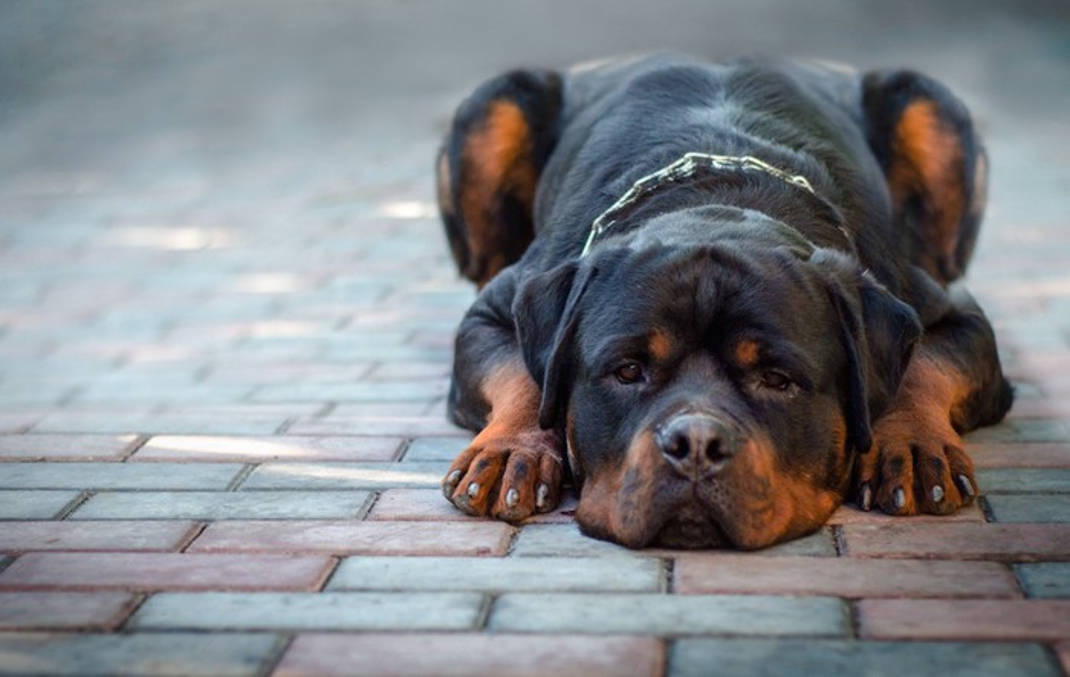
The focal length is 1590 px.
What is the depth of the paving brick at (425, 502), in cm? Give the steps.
Endpoints: (368, 516), (468, 516)
Real span ~ 23.0 cm
Span in the image = 468 - 368 = 100 px
Distance = focal length * real span / span in the image = 1590 * 23.0 / 100 = 365.7 cm
